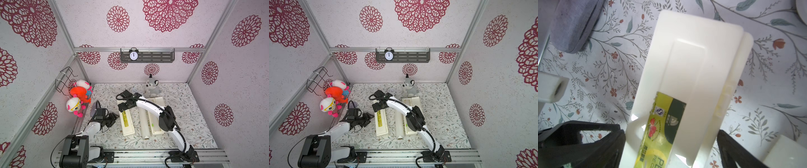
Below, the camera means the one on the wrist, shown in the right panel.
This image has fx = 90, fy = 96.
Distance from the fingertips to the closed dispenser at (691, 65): 68 mm.
